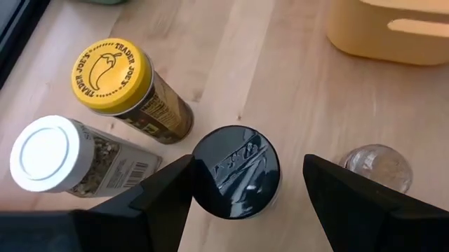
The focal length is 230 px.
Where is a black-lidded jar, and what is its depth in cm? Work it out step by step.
Pixel: (236, 171)
Endpoints: (236, 125), (236, 218)
Size in the image = 218 − 125 = 93 px
True size ≈ 4.4 cm
Depth = focal length × true size / size in the image = 230 × 4.4 / 93 = 10.9 cm
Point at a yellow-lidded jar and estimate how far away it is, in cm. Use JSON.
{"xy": [111, 75], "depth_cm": 13.2}
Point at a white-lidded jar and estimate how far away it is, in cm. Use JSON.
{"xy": [48, 152], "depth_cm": 12.6}
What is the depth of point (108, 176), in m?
0.154
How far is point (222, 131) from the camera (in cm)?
11.5
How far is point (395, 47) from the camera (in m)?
0.197
